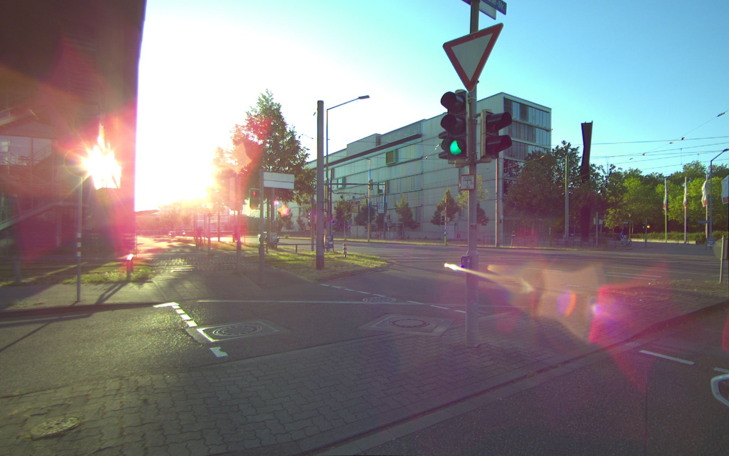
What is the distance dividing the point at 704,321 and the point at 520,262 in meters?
10.4

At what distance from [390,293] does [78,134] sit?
104 feet

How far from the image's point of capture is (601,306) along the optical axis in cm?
665

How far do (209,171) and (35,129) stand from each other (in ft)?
52.1

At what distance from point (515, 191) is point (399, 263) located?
1793 inches

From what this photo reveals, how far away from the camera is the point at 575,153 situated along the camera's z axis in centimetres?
6254

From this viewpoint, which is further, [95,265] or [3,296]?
[95,265]

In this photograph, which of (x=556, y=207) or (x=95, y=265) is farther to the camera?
(x=556, y=207)

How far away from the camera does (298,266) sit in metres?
14.7

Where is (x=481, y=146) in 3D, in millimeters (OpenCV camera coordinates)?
(1404, -993, 4594)

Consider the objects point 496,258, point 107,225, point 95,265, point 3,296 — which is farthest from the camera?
point 107,225

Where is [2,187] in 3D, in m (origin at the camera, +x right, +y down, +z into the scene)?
(-23.07, -2.61, 23.63)

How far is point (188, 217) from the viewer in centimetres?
7527

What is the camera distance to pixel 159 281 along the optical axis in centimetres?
1122

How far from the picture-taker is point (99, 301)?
8.10 meters

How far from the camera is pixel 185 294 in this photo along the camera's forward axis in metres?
9.38

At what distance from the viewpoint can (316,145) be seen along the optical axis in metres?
14.8

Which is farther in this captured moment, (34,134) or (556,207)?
(556,207)

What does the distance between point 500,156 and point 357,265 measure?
201ft

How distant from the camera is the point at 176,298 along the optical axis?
888 cm

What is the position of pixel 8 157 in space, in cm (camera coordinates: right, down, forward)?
(-2745, -539, 2858)

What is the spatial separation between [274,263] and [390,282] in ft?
22.5

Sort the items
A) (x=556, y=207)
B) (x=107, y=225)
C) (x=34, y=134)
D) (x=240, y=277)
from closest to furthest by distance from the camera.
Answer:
(x=240, y=277)
(x=107, y=225)
(x=34, y=134)
(x=556, y=207)
